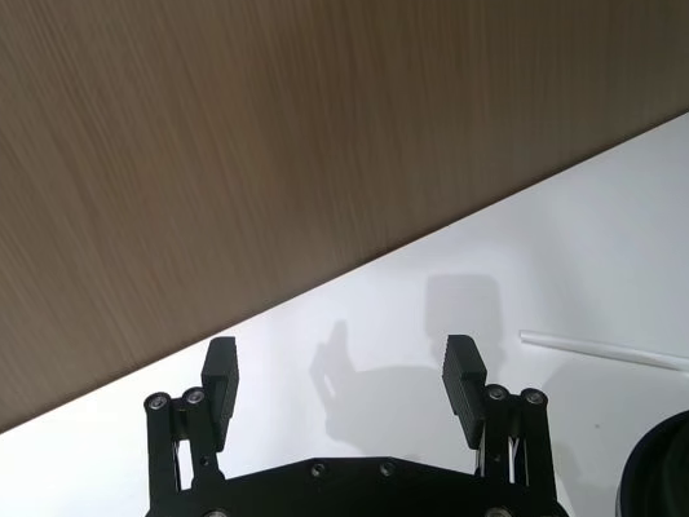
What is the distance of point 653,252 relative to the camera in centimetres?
38.1

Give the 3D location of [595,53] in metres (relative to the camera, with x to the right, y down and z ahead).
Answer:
(0.233, -0.191, 0.476)

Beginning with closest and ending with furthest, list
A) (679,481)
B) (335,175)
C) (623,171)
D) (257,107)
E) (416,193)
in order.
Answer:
(679,481) < (257,107) < (335,175) < (416,193) < (623,171)

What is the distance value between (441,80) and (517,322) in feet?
0.657

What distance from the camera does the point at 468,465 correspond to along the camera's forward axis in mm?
264

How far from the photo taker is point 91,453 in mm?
321

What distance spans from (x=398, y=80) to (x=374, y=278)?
0.158 meters

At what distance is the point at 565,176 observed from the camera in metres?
0.505

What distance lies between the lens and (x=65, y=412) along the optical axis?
35.9 cm

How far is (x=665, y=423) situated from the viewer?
0.158 m

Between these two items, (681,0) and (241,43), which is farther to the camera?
(681,0)

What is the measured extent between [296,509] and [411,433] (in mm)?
181

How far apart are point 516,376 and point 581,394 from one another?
0.035m

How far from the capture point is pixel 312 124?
37.3 cm

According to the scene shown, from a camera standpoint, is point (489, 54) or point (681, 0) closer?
point (489, 54)

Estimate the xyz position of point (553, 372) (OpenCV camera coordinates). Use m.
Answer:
(0.123, 0.067, 0.304)

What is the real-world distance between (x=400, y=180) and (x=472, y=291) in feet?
0.372

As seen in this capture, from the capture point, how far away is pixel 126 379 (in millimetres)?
378

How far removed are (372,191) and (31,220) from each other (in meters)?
0.250

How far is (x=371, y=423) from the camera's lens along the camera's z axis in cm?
29.8

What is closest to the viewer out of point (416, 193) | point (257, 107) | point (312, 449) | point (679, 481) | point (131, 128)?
point (679, 481)

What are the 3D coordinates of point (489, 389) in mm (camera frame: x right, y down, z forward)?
(45, 41, 160)

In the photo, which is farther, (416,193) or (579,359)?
(416,193)
